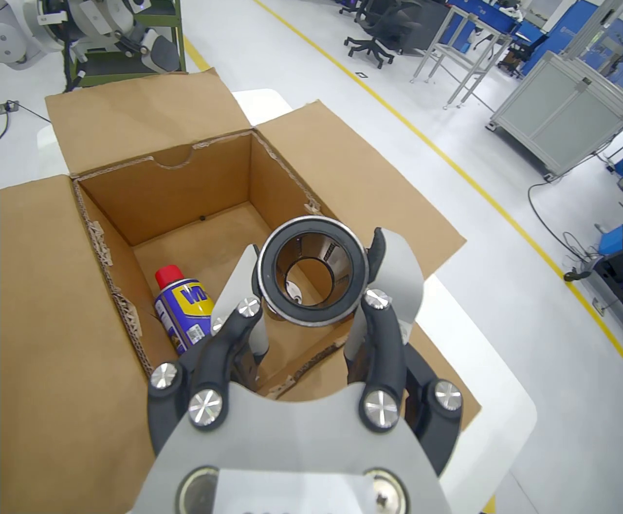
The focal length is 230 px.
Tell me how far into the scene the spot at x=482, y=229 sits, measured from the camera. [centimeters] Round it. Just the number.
159

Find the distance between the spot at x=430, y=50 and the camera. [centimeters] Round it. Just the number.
252

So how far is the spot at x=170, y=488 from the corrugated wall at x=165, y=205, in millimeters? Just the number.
367

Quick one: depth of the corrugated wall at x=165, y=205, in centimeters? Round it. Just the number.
34

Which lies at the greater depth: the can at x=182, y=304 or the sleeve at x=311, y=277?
sleeve

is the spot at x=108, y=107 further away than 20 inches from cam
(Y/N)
N

